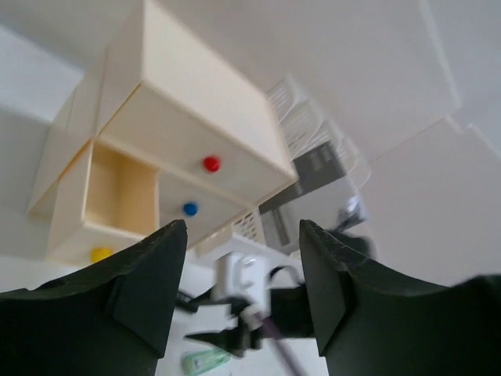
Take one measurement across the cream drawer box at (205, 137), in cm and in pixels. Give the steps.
Actual span ≈ 25.6 cm
Endpoints: (108, 53), (272, 194)
Span in pixels = √((272 − 108)² + (194 − 53)²) = 216 px
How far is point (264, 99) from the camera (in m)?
0.477
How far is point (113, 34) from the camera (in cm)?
54.4
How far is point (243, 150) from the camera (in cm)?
33.8
